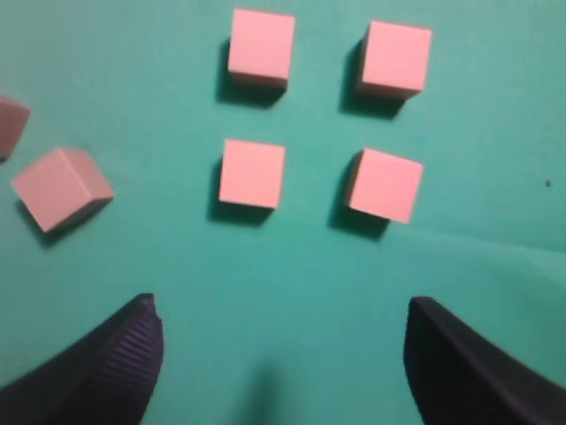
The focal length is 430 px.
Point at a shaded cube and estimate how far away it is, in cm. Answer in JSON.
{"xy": [262, 34], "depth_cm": 21.9}
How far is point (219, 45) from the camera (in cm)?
24.7
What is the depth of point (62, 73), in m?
0.24
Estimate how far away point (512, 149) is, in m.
0.26
